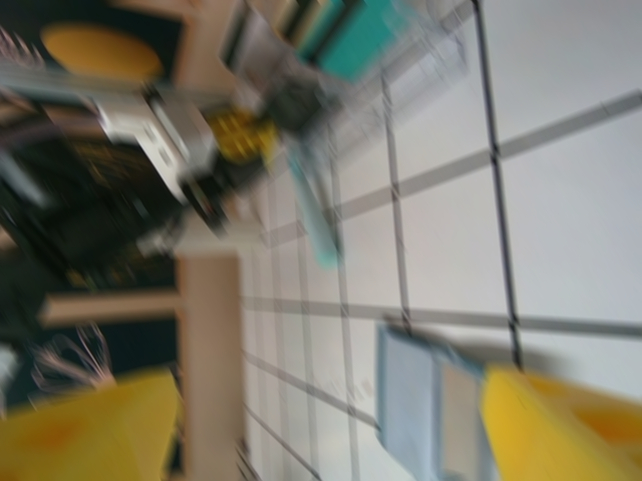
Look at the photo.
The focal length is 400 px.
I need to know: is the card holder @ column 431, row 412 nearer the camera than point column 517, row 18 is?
Nope
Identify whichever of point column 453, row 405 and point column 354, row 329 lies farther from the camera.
point column 354, row 329
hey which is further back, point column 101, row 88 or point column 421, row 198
point column 101, row 88
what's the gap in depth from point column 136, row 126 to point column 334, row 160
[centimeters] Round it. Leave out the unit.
16
